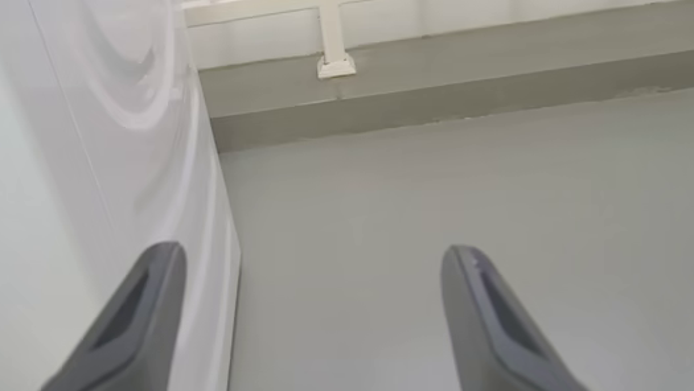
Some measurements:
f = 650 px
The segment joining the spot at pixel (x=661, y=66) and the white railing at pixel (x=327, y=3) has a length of 60 centimetres.
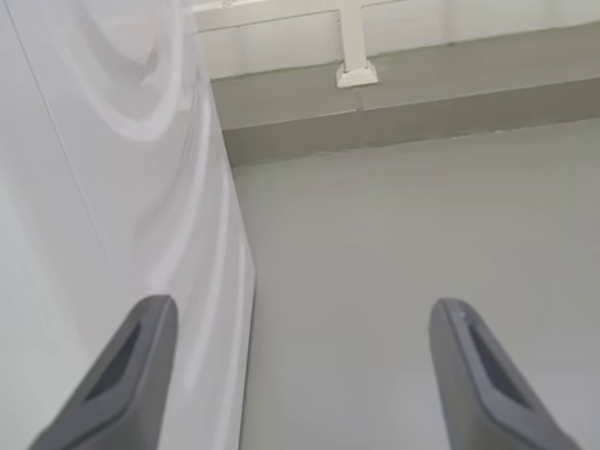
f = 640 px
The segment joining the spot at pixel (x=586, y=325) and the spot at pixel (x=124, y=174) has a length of 55 centimetres.
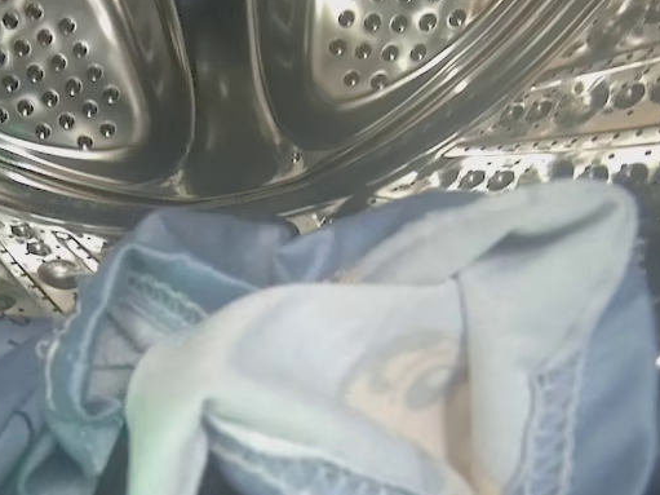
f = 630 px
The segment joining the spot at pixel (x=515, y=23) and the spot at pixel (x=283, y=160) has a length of 14 centimetres.
